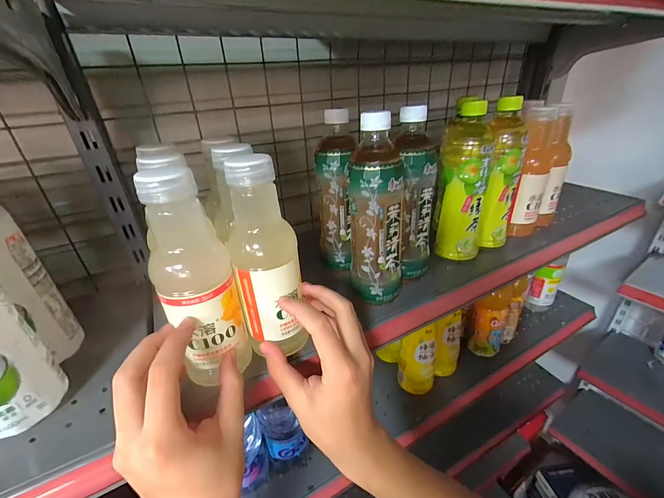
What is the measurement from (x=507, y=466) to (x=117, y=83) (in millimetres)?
1658

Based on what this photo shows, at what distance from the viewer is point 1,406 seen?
24.4 centimetres

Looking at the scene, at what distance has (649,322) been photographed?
976 mm

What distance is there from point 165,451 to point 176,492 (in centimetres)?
3.2

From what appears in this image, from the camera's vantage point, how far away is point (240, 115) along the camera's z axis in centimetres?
54.7

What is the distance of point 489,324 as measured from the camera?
0.60 m

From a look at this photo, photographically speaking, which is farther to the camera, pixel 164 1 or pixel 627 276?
pixel 627 276

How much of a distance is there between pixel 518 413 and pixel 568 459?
463 mm

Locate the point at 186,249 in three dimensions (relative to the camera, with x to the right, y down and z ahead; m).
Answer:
(-0.118, 0.001, 0.247)

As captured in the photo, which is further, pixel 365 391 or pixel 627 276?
pixel 627 276

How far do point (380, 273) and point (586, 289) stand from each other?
4.052 ft

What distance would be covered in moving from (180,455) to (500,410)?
4.023 feet

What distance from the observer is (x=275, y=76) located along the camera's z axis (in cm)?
54.3

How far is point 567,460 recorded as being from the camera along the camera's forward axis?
1.23m

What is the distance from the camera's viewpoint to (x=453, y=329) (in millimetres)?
553

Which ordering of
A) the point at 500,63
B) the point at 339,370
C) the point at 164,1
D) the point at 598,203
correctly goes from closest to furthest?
1. the point at 339,370
2. the point at 164,1
3. the point at 598,203
4. the point at 500,63

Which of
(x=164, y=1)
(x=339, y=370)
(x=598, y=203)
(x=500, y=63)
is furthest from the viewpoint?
(x=500, y=63)

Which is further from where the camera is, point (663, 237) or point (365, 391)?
point (663, 237)

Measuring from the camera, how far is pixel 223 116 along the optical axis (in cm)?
52.1

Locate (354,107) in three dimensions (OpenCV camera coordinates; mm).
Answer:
(40, -254, 546)

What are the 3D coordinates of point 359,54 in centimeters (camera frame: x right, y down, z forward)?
(4.7, -32.6, 51.1)

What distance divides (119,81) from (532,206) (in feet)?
2.15

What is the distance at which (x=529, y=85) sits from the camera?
746 millimetres
